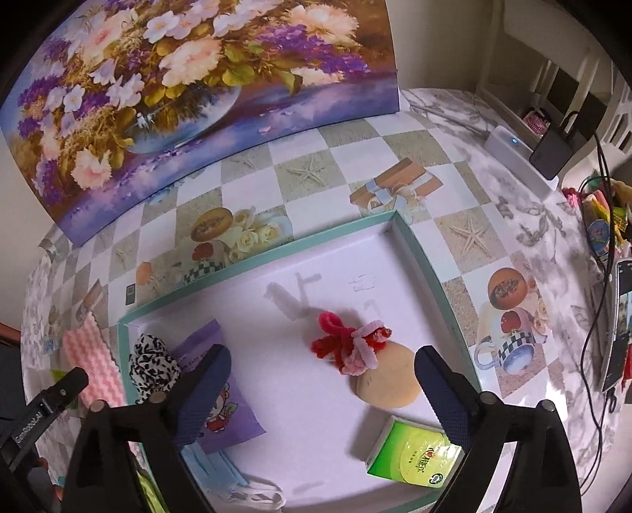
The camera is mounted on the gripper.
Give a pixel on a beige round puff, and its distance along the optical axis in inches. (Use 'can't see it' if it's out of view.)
(389, 381), 6.2 in

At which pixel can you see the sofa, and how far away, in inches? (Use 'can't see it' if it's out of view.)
can't see it

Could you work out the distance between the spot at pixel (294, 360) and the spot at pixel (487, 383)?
6.6 in

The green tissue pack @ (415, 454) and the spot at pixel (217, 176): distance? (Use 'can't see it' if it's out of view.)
13.6 in

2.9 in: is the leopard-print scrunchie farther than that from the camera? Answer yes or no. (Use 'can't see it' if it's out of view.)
yes

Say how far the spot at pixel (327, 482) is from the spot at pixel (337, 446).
1.5 in

